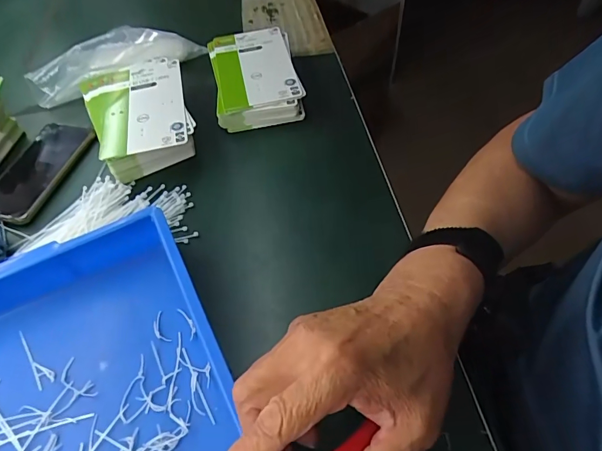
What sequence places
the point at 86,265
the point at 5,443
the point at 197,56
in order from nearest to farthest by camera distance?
the point at 5,443 < the point at 86,265 < the point at 197,56

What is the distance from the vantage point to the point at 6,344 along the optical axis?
1.160 ft

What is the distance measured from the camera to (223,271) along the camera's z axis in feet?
1.330

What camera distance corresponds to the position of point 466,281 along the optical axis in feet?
0.925

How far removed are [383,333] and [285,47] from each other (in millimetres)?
489

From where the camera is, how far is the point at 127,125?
1.588 feet

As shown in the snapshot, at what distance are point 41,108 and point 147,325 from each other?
1.399ft

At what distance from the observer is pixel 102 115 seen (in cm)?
51.8

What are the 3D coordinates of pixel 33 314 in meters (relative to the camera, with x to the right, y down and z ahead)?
(-0.249, 0.083, 0.372)

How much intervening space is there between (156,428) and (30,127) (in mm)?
519

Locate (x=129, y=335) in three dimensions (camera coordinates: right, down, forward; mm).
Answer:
(-151, 96, 359)

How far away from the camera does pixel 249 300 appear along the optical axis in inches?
15.31

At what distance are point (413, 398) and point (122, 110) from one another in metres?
0.456

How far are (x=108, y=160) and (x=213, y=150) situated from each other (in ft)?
0.406

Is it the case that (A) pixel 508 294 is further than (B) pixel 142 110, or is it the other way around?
(B) pixel 142 110

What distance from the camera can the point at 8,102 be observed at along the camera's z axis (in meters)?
1.284

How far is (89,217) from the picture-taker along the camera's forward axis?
432 mm

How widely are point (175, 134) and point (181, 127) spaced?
0.50 inches

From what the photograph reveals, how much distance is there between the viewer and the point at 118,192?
0.455 m

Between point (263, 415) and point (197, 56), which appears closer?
point (263, 415)

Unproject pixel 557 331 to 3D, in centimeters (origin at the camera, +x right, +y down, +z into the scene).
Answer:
(19.2, 8.0, 33.6)

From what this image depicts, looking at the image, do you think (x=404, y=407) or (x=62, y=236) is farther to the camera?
(x=62, y=236)

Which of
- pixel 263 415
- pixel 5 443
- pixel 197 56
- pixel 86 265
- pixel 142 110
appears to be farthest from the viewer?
pixel 197 56
